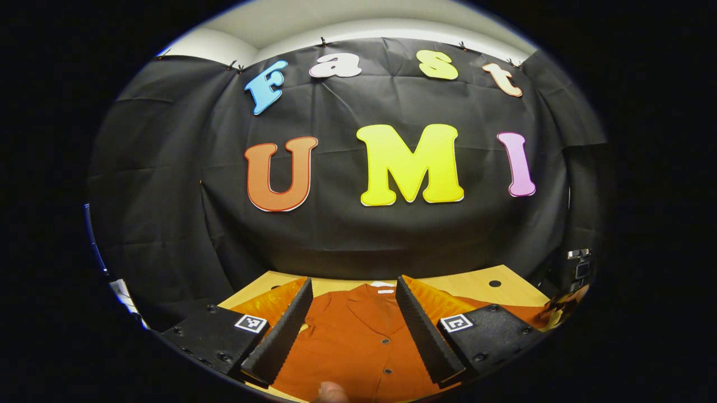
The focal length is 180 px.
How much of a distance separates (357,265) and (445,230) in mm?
320

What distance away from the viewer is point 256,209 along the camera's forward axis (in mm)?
589

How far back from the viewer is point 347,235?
1.821ft

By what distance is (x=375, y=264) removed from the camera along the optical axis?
0.576 m

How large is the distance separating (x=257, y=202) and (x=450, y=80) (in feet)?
2.999

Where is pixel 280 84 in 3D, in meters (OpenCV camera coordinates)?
(-0.334, -0.594, 0.560)

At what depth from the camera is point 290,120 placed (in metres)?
0.572

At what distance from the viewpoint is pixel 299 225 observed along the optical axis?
0.575m

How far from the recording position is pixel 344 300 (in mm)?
495

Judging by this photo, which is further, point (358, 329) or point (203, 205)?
point (203, 205)

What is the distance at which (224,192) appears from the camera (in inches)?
22.67

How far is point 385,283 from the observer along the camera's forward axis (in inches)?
22.88

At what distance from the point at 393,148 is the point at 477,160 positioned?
291 mm

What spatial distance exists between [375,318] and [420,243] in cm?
29.5

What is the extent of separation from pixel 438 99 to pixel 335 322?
0.849 meters

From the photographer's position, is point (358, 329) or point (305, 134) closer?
point (358, 329)

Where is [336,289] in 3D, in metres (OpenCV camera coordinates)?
(-0.075, 0.340, 0.570)

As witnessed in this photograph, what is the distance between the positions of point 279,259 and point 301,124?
1.952 ft

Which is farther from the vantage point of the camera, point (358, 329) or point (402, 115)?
point (402, 115)

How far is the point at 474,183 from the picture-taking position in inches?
19.21

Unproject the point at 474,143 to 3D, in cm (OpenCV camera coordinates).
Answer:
(39.2, -23.3, 47.4)
